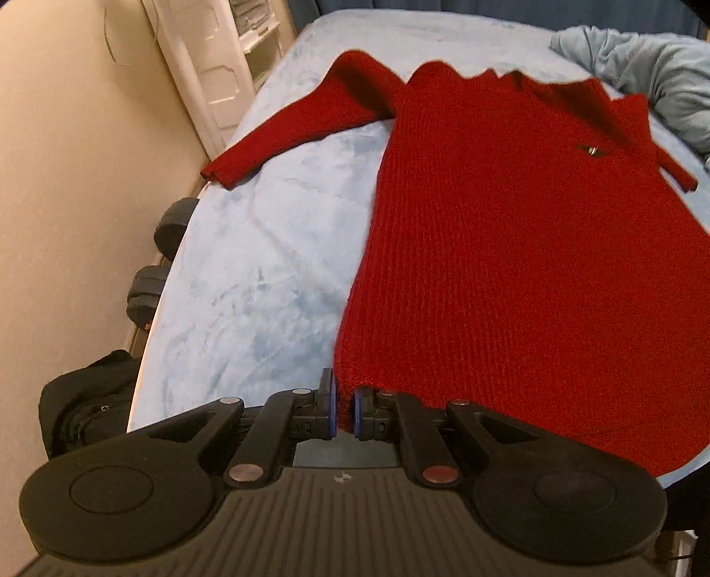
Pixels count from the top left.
The point at 190,69 — depth, in centimetres? Round it.
=> 60
please estimate depth for the red knit sweater seen at 510,248
Measure in centimetres. Round it.
=> 25
The black bag seen at 84,399 vs the point at 83,167, which is nearer the lens?
=> black bag seen at 84,399
the camera and the light blue bed cover seen at 266,266 less than 40 cm apart? Write 1 for yes and 0 for no.
=> 1
